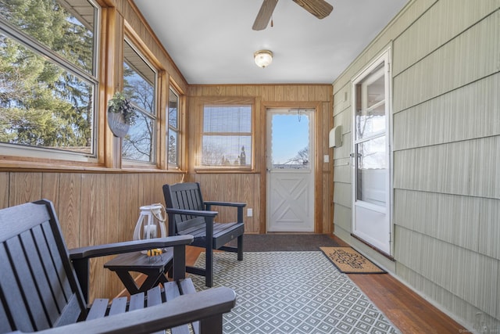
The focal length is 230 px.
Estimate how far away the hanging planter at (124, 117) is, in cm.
168.7
